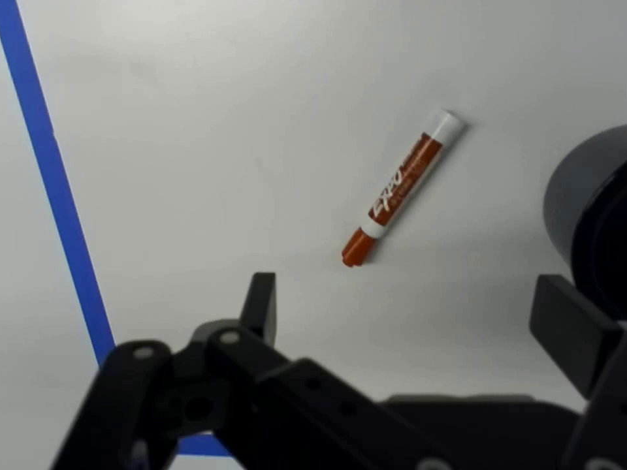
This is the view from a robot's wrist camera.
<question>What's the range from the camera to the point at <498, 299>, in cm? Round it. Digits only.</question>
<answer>33</answer>
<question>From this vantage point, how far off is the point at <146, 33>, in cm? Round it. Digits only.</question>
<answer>33</answer>
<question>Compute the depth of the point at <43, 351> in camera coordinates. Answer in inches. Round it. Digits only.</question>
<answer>18</answer>
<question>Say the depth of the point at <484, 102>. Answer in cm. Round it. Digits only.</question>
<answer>29</answer>
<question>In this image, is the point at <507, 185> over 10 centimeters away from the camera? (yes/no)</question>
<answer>Yes.</answer>
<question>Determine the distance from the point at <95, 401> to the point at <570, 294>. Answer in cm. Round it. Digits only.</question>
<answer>13</answer>
